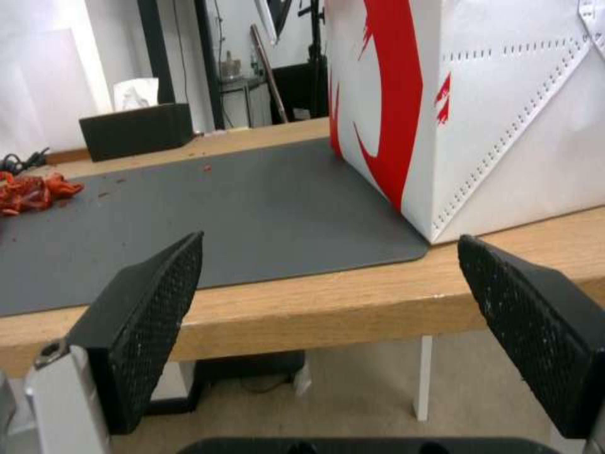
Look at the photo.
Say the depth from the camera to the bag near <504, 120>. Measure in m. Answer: ~0.20 m
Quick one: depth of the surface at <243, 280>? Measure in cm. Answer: ~22 cm
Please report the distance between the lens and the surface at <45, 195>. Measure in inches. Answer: ~18 in
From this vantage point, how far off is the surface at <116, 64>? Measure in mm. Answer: ~852 mm
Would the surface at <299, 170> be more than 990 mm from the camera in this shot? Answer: no
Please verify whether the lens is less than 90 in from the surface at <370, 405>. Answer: yes
